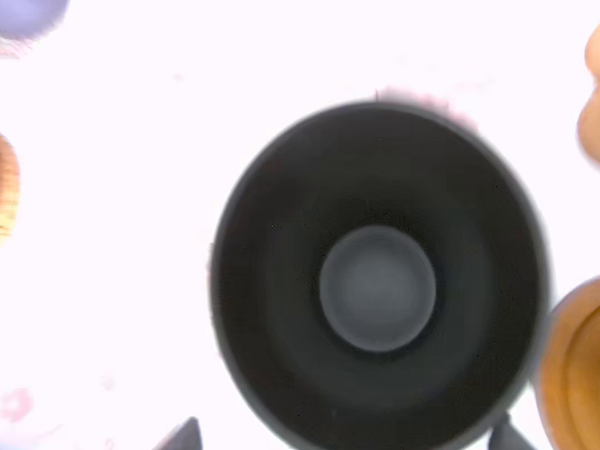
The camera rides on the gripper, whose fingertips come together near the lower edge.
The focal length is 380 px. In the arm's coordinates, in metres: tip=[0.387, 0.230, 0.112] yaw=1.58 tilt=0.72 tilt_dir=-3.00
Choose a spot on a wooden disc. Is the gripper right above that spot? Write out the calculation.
Wooden disc: at (570, 387)
Where the gripper would land: (337, 436)
Offset right in the image: about 0.098 m
Offset up in the image: about -0.002 m
Image right, in the arm's axes = (cos(yaw), sin(yaw)) = (cos(1.58), sin(1.58)) = (-0.009, 1.000)
Image up, in the arm's axes = (-sin(yaw), cos(yaw)) = (-1.000, -0.009)
Move = offset right * image right + offset up * image up = 0.098 * (-0.009, 1.000) + (-0.002) * (-1.000, -0.009) = (0.001, 0.098) m
Goal = tip + move = (0.387, 0.230) + (0.001, 0.098) = (0.388, 0.328) m
Distance to move = sqrt(0.001^2 + 0.098^2) = 0.098 m
Lined up (within 0.02 m)? 0.098 >= 0.02, so no
